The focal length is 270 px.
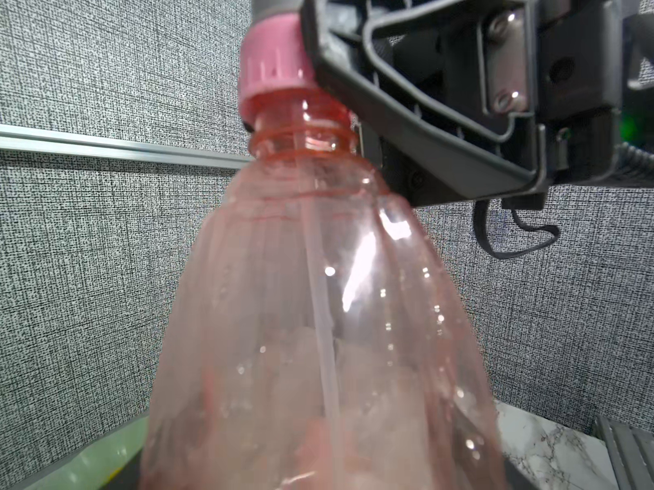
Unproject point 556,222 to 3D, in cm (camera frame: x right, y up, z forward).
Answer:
(44.1, 4.0, 55.3)

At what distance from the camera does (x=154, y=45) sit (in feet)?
1.558

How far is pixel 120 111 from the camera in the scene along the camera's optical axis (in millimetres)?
444

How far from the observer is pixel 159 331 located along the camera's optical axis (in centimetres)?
54.7

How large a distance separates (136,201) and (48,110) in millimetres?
162

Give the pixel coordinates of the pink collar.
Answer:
(275,63)

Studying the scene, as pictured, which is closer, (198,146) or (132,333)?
(132,333)

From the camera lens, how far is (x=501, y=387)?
63.9 centimetres

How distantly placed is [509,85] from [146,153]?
553 mm

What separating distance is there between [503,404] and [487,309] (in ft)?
0.592

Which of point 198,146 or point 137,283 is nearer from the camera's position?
point 137,283

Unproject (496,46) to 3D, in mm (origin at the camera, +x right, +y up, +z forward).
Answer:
(46, 50, 77)

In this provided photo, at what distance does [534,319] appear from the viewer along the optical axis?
59.1cm

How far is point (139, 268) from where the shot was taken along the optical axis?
0.500m

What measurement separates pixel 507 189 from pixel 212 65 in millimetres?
664

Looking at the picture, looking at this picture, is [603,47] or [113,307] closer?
[603,47]

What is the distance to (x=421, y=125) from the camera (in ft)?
0.219

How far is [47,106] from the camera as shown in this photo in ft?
1.213
